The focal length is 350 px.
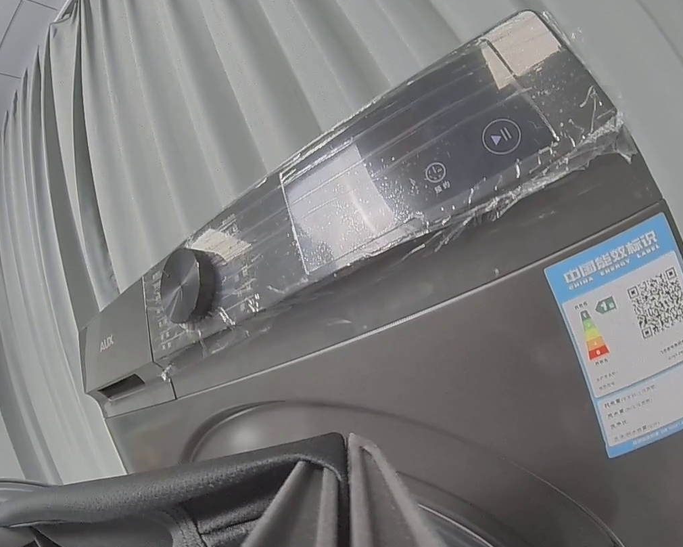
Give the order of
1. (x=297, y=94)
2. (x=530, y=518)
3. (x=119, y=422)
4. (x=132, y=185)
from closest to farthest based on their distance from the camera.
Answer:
1. (x=530, y=518)
2. (x=119, y=422)
3. (x=297, y=94)
4. (x=132, y=185)

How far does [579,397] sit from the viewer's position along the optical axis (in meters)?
0.155

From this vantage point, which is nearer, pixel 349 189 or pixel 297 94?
pixel 349 189

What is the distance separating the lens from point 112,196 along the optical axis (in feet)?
3.821

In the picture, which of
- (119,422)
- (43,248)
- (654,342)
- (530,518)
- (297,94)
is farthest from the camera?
(43,248)

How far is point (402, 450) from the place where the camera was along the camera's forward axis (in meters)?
0.214

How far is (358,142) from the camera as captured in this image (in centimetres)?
19.8

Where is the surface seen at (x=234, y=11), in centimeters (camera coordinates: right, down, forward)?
(-32.8, -80.4, 88.8)

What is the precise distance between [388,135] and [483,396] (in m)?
0.153

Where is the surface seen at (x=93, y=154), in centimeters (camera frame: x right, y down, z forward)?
(-101.9, -48.0, 120.6)

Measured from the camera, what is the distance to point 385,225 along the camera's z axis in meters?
0.184

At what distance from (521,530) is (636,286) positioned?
16.7 cm

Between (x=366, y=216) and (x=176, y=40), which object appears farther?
(x=176, y=40)

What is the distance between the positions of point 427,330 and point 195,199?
0.977m

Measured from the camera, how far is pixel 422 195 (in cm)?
17.4

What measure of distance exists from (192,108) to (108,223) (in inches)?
21.91

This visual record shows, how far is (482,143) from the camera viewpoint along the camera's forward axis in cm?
16.0

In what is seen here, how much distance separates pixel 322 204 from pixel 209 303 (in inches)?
4.52

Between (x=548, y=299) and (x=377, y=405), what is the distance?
0.116m

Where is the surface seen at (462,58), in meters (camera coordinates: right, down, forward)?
(0.067, -0.117, 0.167)

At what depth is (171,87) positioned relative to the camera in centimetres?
103.8

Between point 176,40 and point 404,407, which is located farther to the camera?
point 176,40

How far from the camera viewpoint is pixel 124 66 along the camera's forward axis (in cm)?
114.2
